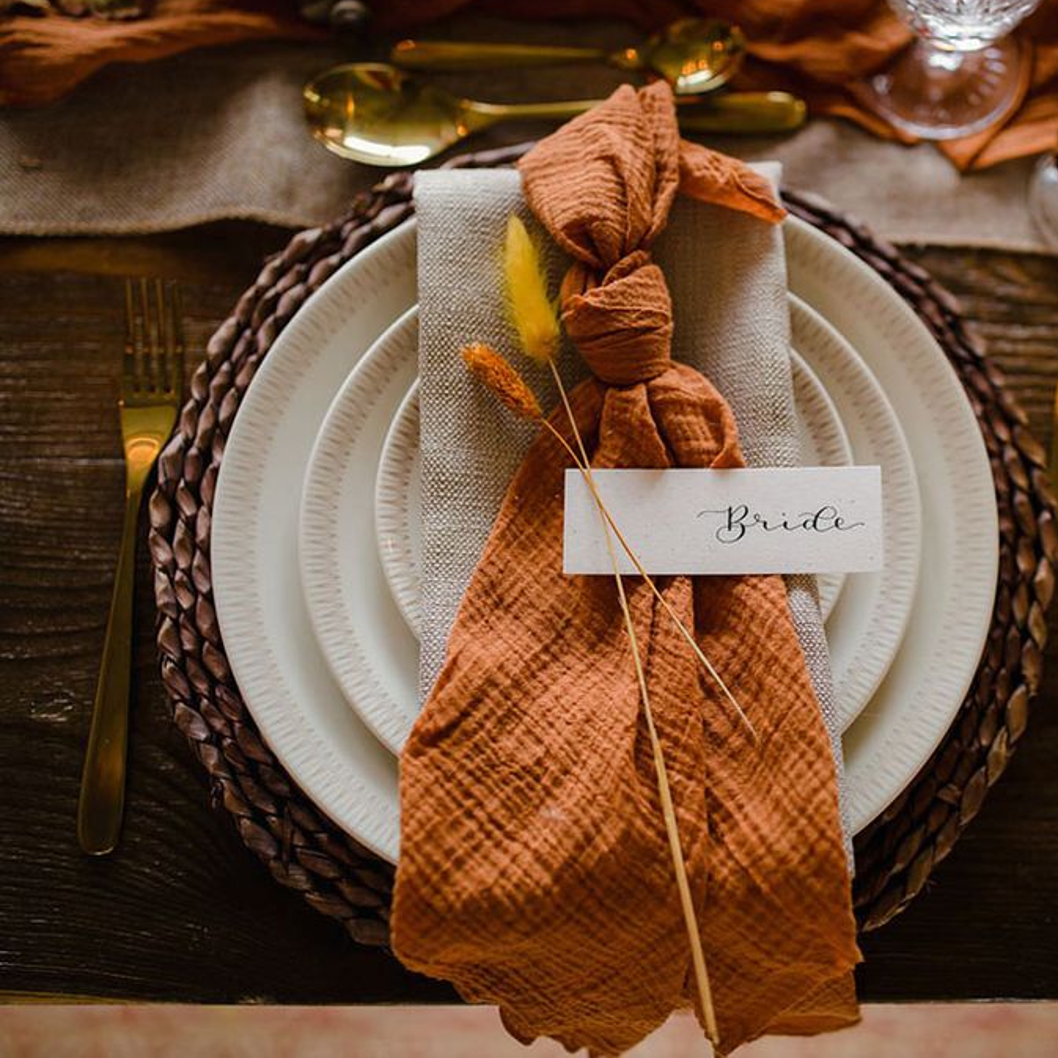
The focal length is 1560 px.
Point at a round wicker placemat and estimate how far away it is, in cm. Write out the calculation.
Pixel: (365, 873)
Endpoints: (157, 571), (1044, 609)
Size in pixels = √((1044 - 157)² + (609 - 571)²) = 888 px
True size ≈ 31.7 cm
Depth = focal length · true size / size in pixels = 1560 · 31.7 / 888 = 55.7 cm
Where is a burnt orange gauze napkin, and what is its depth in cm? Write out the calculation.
Pixel: (573, 706)
Endpoints: (620, 93), (628, 1044)
Size in pixels = √((628 - 620)² + (1044 - 93)²) = 951 px
True size ≈ 30.5 cm
Depth = focal length · true size / size in pixels = 1560 · 30.5 / 951 = 50.0 cm
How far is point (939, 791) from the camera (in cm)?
55.4
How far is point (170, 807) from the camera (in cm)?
59.2
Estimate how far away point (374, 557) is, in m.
0.550
